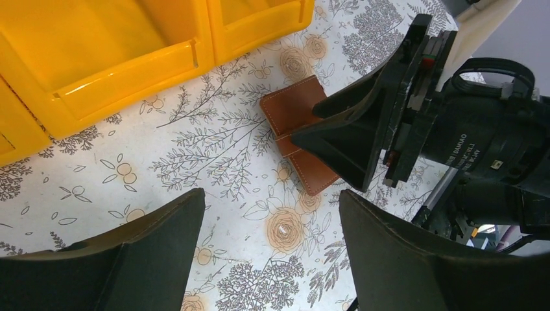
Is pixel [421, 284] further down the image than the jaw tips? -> yes
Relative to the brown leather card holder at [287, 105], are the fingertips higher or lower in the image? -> lower
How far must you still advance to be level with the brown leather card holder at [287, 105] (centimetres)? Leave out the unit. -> 12.6
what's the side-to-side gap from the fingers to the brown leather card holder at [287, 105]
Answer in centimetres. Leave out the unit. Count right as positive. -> 1.3
